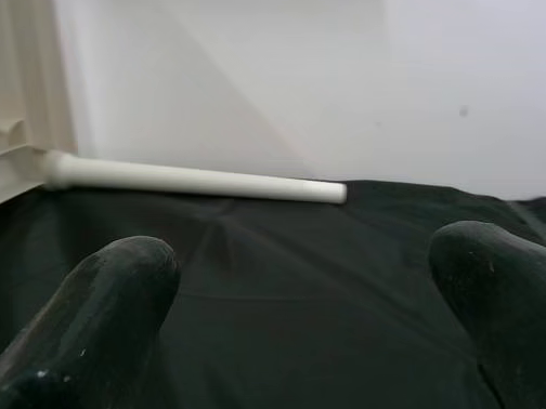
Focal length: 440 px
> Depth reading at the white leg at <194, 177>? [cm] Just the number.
57.3
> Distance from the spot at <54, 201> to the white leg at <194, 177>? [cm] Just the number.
16.9
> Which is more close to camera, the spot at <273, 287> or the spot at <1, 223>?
spot at <273, 287>
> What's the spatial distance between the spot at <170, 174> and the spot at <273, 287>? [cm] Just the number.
25.8
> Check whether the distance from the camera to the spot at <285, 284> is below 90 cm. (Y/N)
Y
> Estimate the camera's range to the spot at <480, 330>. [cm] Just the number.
8.3
